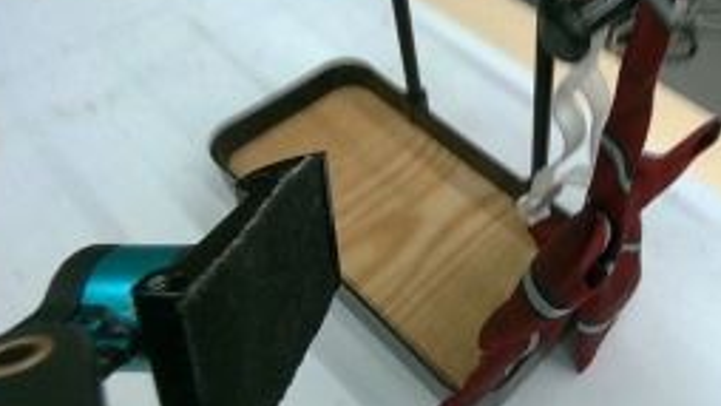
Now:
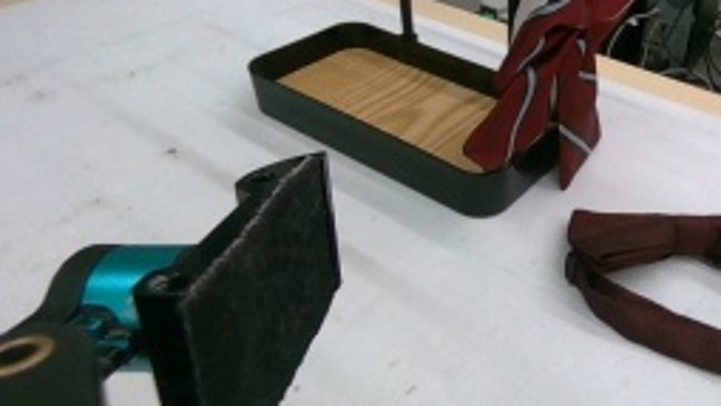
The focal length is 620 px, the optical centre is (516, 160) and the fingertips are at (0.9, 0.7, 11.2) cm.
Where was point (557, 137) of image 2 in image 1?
[577, 330]
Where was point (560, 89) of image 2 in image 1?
[584, 288]
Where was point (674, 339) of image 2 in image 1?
out of view
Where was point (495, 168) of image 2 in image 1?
[486, 392]
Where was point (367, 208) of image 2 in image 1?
[333, 383]
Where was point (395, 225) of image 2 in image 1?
out of view
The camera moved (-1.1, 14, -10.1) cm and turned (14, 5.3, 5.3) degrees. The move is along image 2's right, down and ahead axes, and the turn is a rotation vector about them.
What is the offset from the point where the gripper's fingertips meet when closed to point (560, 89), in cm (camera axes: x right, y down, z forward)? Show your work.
Same point in image 1: (584, 288)
Lens distortion: small
With the camera's turn undone = (584, 288) rotated by (-14, -5.3, -5.3) degrees = (549, 451)
Shift in y = 451 − 89 = 362 px
Pixels from centre = 451 − 160 = 291 px
Depth = (focal length × move down − pixels from centre × move ahead) / shift = (620 × 14 − 291 × (-10.1)) / 362 = (8680 − (-2939.1)) / 362 = 11619.1 / 362 = 32.1 cm
Right of the camera = (x − centre x) × depth / focal length = (560 − 516) × 32.1 / 620 = 2.3 cm
Down from the camera = (y − centre y) × depth / focal length = (89 − 160) × 32.1 / 620 = -3.7 cm
Offset = (right, down, depth) − fingertips = (2.3, -3.7, 32.1) − (0.9, 0.7, 11.2) = (1.4, -4.4, 20.9) cm
Between the fingers? no
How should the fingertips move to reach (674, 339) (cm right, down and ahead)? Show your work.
Same point in image 1: out of view, so can't triangulate
Estimated depth ≈ 25.8 cm
Right of the camera = (x − centre x) × depth / focal length = (674 − 516) × 25.8 / 620 = 6.6 cm
Down from the camera = (y − centre y) × depth / focal length = (339 − 160) × 25.8 / 620 = 7.4 cm
Offset = (right, down, depth) − fingertips = (6.6, 7.4, 25.8) − (0.9, 0.7, 11.2) = (5.7, 6.7, 14.6) cm
Between the fingers? no
